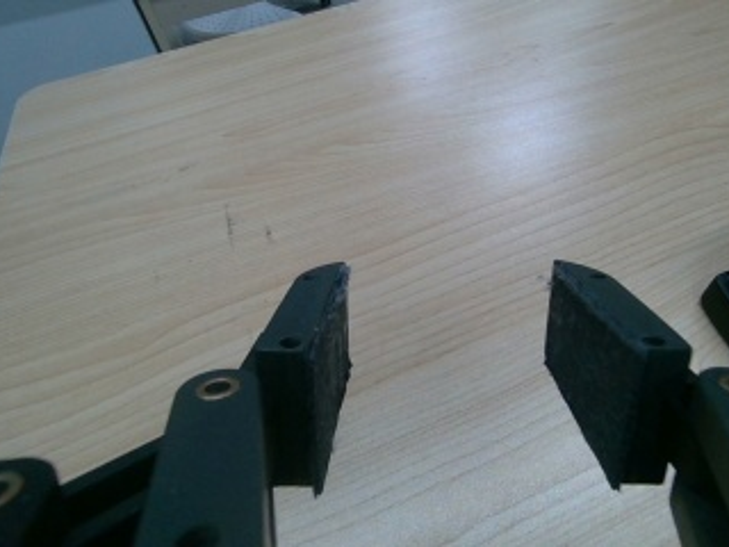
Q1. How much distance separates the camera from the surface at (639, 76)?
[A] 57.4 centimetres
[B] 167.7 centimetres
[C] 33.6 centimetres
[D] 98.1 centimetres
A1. C

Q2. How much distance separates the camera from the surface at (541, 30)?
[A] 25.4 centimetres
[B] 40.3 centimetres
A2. B

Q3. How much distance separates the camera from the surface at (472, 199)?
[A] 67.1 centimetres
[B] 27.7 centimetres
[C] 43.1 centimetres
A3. B

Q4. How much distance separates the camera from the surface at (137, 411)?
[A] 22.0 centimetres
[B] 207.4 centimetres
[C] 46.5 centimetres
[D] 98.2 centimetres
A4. A

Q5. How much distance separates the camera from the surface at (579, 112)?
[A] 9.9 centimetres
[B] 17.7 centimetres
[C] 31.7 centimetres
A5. C

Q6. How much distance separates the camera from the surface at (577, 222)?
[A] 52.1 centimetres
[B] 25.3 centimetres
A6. B

